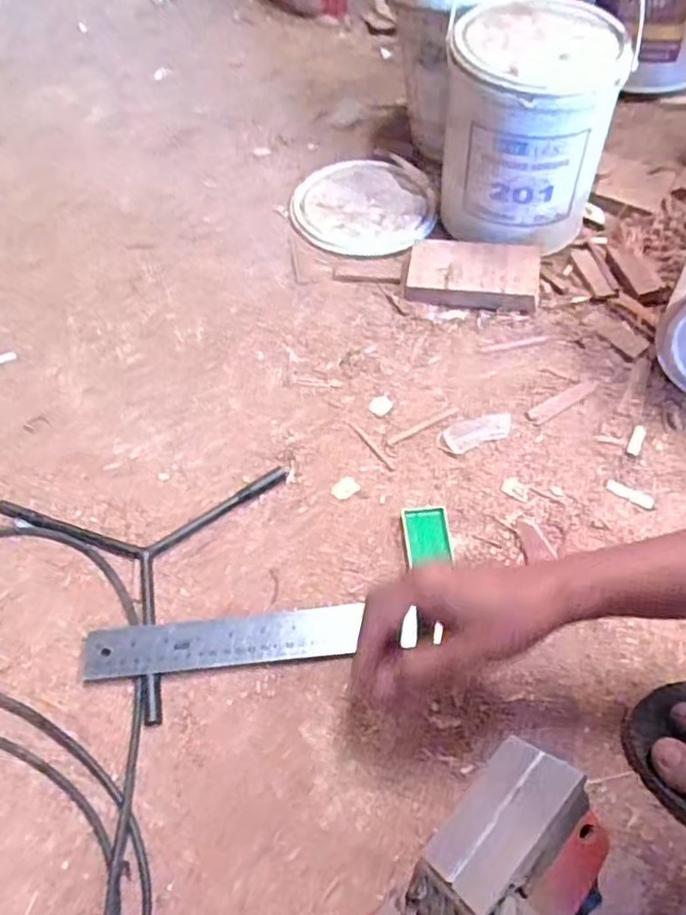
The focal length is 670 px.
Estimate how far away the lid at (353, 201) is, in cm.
81.4
